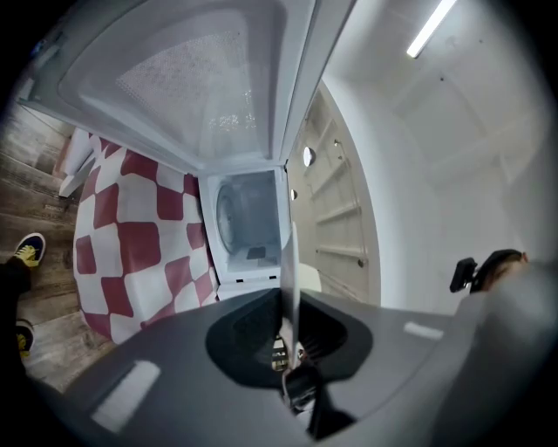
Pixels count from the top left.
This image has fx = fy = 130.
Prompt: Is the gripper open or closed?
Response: It looks mostly closed, with its dark fingers close together around a thin pale edge.

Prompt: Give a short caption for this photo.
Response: Gripper facing an open white microwave

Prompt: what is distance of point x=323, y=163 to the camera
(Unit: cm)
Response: 430 cm

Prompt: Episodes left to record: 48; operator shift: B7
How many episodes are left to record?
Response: 48 episodes

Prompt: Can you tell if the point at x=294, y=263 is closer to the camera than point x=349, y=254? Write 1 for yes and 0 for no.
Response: 1

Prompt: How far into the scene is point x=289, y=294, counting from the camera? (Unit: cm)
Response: 9 cm

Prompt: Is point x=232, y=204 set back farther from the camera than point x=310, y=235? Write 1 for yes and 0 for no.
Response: 0

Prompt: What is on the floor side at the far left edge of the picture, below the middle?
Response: a dark shoe with yellow

